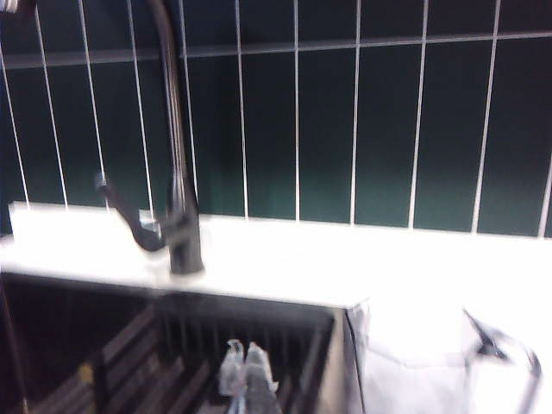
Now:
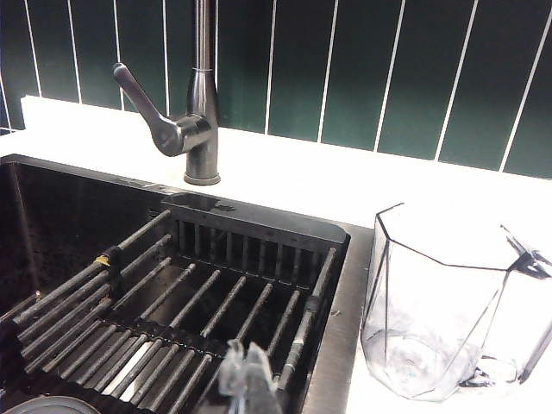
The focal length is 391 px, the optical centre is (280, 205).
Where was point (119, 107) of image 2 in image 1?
[104, 207]
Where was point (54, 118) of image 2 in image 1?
[42, 226]
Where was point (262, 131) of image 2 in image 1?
[243, 216]
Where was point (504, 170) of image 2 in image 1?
[479, 231]
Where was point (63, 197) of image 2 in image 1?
[51, 309]
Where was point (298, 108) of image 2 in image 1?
[274, 193]
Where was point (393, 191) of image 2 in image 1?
[376, 262]
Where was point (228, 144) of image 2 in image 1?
[211, 235]
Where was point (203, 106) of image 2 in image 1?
[182, 208]
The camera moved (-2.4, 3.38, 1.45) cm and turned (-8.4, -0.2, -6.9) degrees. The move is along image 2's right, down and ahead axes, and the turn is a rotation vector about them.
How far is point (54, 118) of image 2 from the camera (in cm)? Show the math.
Match in image 1: (42, 226)
Lens distortion: small
Corrected for the turn = (42, 226) rotated by (8.4, 0.2, 6.9) degrees = (45, 140)
Shift in y = 140 - 118 = 22 px
Pixels from centre = 140 - 205 = -65 px
Depth = (focal length * move down - pixels from centre * move ahead) / shift = (391 * 3.38 - (-65) * 1.45) / 22 = (1321.58 - (-94.25)) / 22 = 1415.83 / 22 = 64.4 cm
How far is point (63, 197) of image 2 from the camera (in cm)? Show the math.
Match in image 1: (51, 309)
Lens distortion: small
Corrected for the turn = (51, 309) rotated by (8.4, 0.2, 6.9) degrees = (51, 222)
Shift in y = 222 - 197 = 25 px
Pixels from centre = 222 - 205 = 17 px
Depth = (focal length * move down - pixels from centre * move ahead) / shift = (391 * 3.38 - 17 * 1.45) / 25 = (1321.58 - 24.65) / 25 = 1296.93 / 25 = 51.9 cm
